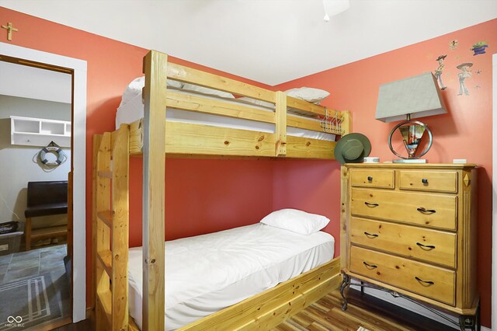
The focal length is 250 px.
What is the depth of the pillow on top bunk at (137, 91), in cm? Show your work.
Edge pixels: (121, 100), (183, 83)
True size ≈ 41.4 cm
Size in pixels = √((183 - 121)² + (100 - 83)²) = 64 px
Distance from the camera = focal length × true size / size in pixels = 250 × 41.4 / 64 = 161.7 cm
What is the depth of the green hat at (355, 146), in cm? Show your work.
Edge pixels: (334, 148), (371, 148)
True size ≈ 36.5 cm
Size in pixels = 371 - 334 = 37 px
Distance from the camera = focal length × true size / size in pixels = 250 × 36.5 / 37 = 246.6 cm
